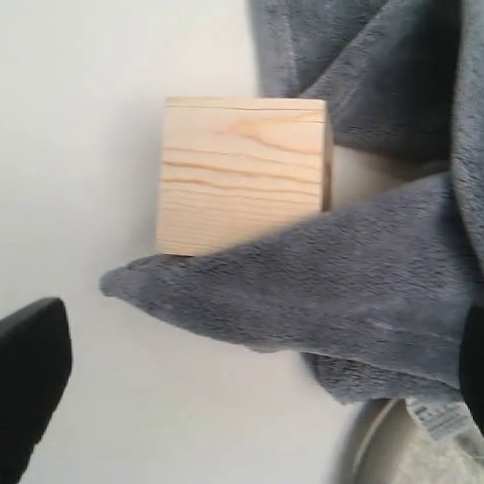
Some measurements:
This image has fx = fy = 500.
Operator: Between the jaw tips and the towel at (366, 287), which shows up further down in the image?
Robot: The jaw tips
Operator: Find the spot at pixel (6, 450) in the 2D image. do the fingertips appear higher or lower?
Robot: Higher
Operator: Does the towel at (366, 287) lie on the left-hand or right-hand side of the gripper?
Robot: Right
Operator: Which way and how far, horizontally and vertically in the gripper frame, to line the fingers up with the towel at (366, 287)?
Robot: Right by 1.9 inches, down by 1.3 inches
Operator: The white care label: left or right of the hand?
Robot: Right
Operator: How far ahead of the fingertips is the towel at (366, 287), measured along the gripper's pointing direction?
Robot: 3.9 inches
